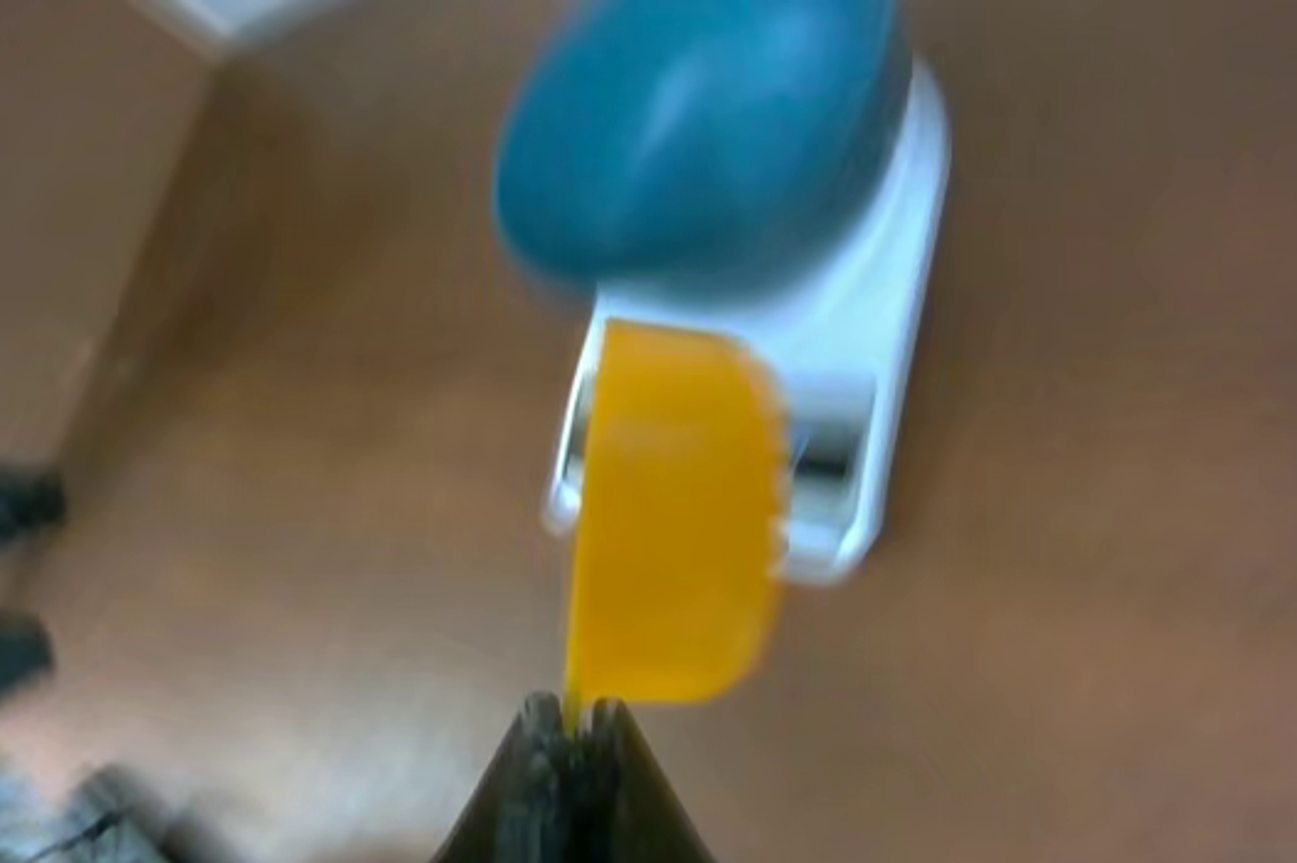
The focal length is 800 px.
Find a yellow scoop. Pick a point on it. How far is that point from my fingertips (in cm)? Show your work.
Where the fingertips would meet: at (583, 736), depth ~ 9.5 cm
Yellow scoop: at (676, 543), depth ~ 10.3 cm
Ahead = object depth - fingertip depth = 10.3 - 9.5 = 0.8 cm
Right of the fingertips ~ 1.2 cm
Down from the fingertips ~ -2.2 cm
Distance = sqrt(ahead**2 + right**2 + down**2) = sqrt(0.8**2 + 1.2**2 + (-2.2)**2) = 2.6 cm
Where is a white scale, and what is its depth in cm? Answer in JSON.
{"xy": [829, 331], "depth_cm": 31.9}
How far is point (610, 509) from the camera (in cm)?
10.3
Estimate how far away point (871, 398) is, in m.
0.304
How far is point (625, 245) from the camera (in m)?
0.374
